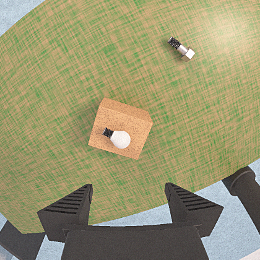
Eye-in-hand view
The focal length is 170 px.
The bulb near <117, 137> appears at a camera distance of 25 centimeters.
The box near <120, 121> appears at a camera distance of 26 centimeters.
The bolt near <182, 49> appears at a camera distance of 26 centimeters.
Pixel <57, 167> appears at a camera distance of 37 centimeters.
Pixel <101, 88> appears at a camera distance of 31 centimeters.
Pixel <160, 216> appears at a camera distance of 178 centimeters.
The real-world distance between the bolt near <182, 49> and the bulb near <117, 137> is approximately 18 centimeters.
